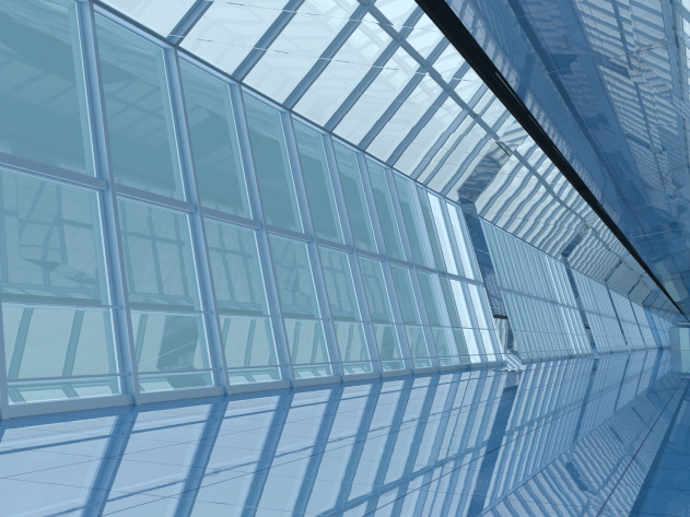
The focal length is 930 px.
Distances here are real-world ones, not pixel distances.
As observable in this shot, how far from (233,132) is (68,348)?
11.4 meters

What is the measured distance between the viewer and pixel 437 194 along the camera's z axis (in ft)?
79.5

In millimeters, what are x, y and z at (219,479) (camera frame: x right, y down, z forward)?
(-700, 1185, 5716)

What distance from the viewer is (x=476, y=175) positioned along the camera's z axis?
19714 mm

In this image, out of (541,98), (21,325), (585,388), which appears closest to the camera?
(541,98)

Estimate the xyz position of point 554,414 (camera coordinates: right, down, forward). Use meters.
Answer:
(2.38, 1.69, 11.17)

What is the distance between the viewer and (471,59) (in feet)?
32.7

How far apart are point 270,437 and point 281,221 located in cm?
2900

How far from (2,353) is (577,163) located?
395 inches

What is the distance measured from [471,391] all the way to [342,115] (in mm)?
4771

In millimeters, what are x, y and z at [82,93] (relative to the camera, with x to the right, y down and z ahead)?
(-12731, -7898, 44747)

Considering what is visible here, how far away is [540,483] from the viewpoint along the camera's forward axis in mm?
6059

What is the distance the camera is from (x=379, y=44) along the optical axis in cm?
972

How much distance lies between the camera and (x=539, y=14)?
8.35 m

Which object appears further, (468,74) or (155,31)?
(155,31)

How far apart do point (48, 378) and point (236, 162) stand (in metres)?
30.4

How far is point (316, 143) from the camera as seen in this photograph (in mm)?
38943

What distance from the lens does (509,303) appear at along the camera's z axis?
5106 centimetres

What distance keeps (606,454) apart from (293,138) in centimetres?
985

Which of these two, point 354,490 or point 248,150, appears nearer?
point 354,490

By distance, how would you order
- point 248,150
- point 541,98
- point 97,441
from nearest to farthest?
point 97,441 → point 541,98 → point 248,150

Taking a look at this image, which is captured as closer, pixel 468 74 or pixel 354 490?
pixel 354 490

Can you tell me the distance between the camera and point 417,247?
3973 centimetres
